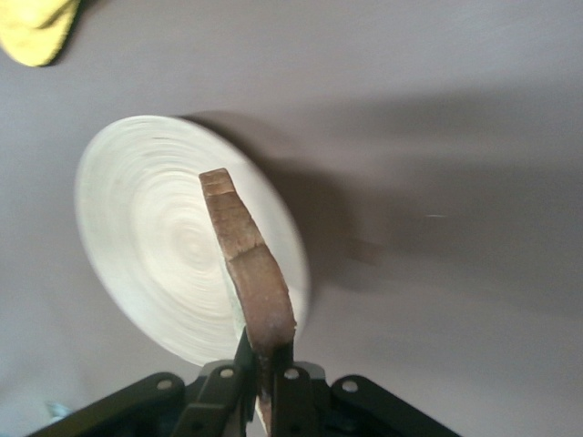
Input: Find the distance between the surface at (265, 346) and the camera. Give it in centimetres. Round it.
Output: around 13 cm
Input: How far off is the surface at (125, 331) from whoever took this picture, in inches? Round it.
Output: around 22 in
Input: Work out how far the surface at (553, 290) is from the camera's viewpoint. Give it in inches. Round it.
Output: around 11 in
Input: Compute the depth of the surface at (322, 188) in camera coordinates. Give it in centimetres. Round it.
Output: around 33 cm
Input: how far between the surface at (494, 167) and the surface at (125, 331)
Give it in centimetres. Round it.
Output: around 56 cm
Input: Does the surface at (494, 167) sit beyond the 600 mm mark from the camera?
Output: no
